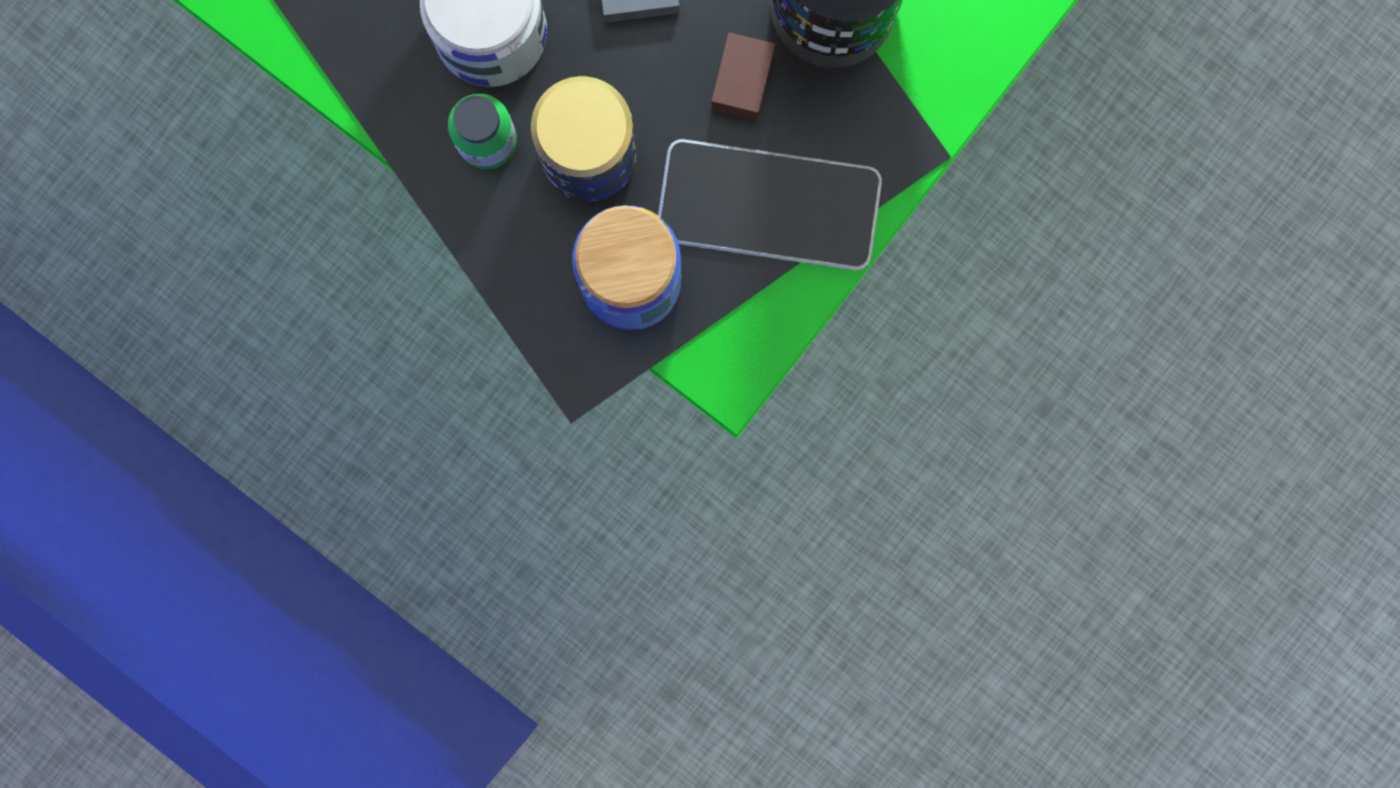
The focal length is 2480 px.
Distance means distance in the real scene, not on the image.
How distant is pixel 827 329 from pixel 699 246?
0.78 m

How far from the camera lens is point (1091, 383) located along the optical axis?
248.6 centimetres

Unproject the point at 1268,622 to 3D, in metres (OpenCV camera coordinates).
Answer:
(0.566, 0.228, 2.472)

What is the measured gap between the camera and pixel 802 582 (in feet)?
8.11

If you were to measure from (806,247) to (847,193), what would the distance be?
0.155 feet

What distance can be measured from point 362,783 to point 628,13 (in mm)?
570

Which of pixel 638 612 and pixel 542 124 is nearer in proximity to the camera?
pixel 542 124

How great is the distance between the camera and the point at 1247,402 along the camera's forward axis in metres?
2.49

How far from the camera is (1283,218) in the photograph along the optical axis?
2.50 m

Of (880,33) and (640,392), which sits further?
(640,392)

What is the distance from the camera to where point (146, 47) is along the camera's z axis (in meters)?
2.50

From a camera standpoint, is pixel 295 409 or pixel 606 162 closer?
pixel 606 162

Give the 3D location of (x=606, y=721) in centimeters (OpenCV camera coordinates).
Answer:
(-9.3, 32.5, 246.4)

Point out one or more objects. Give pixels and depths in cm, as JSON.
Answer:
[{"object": "block", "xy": [742, 76], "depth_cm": 170.1}, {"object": "bottle", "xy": [482, 131], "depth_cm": 164.4}]

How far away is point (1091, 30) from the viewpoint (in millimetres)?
2508

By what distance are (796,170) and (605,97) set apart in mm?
174

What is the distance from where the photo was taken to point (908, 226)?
2.50 m

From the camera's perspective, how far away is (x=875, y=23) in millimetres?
1610
